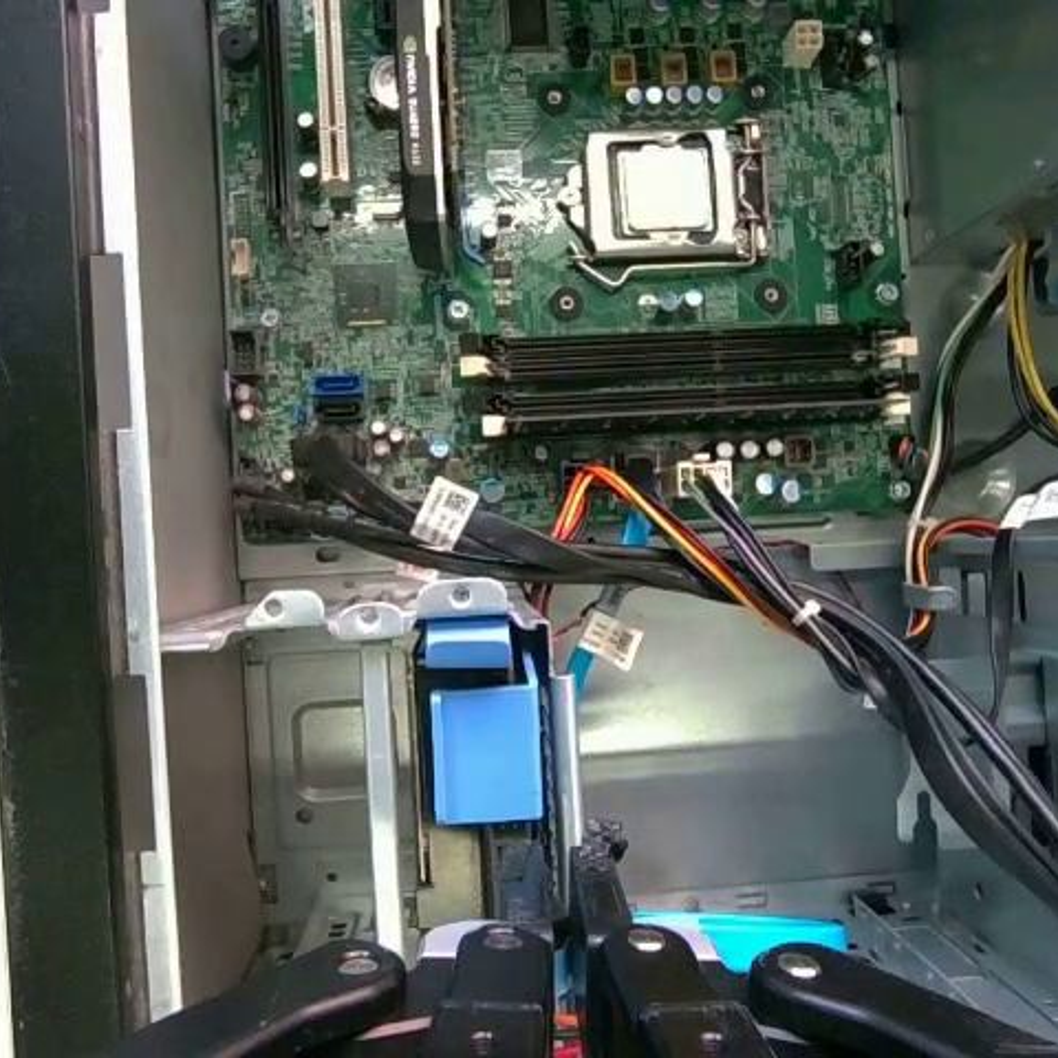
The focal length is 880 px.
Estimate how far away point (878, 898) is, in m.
0.328
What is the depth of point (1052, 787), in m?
0.320
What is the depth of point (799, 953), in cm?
11.0
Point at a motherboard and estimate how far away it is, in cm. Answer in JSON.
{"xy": [545, 236], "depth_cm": 31.3}
